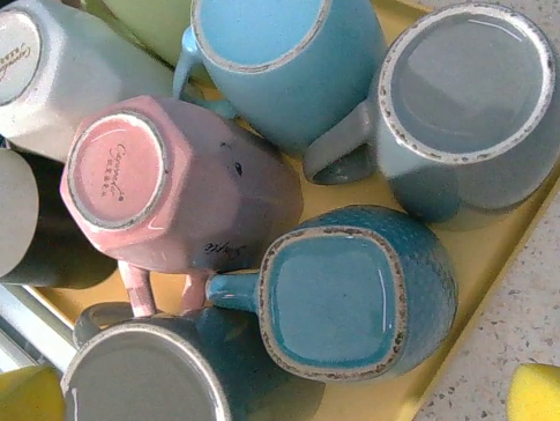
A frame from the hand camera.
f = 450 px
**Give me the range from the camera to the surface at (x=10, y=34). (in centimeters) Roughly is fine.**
approximately 20 centimeters

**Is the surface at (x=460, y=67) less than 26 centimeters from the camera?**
yes

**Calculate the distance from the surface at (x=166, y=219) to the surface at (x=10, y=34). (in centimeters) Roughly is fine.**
approximately 12 centimeters

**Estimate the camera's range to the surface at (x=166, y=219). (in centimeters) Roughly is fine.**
approximately 17 centimeters

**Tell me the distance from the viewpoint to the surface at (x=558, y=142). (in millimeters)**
approximately 150 millimeters

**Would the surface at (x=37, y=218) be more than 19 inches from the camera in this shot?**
no

